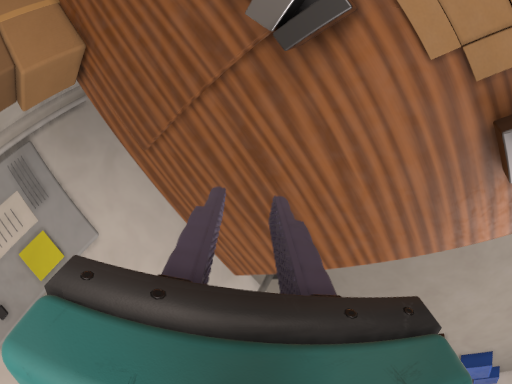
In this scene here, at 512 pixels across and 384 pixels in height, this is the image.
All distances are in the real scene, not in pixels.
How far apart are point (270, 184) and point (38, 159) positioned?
6.442 feet

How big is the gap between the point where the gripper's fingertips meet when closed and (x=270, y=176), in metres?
0.506

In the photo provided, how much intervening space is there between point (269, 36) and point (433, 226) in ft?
1.967

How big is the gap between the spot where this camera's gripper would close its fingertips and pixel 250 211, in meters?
0.636

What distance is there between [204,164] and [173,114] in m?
0.188

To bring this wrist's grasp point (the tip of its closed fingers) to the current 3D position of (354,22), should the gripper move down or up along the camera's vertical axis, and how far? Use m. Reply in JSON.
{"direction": "up", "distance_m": 0.322}

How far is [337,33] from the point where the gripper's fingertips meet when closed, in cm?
40.2

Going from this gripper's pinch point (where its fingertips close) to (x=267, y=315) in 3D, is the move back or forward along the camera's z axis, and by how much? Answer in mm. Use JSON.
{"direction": "back", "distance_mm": 141}

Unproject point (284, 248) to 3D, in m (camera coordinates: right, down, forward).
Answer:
(0.015, 0.030, 0.135)

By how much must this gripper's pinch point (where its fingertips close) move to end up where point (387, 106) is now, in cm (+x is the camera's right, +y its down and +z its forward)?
(26.9, -18.1, 24.1)

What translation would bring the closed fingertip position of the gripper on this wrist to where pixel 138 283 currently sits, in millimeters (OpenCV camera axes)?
(-28, 16, -140)

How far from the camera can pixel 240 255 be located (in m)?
1.049

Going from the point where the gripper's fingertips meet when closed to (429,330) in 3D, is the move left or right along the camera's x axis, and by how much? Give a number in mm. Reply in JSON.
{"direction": "right", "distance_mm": 64}

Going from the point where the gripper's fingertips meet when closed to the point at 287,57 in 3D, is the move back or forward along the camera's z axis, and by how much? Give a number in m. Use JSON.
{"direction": "forward", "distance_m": 0.275}

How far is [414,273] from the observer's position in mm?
1680

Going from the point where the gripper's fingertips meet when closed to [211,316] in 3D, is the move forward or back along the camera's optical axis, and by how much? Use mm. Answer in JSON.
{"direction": "back", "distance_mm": 145}

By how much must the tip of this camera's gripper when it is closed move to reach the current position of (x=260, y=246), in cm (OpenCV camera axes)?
(2.3, 19.1, 73.3)

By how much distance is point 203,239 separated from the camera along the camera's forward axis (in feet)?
0.395

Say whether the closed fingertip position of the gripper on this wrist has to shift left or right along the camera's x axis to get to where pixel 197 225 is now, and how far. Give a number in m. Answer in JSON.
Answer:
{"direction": "left", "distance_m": 0.024}

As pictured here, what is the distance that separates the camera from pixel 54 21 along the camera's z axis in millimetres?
580
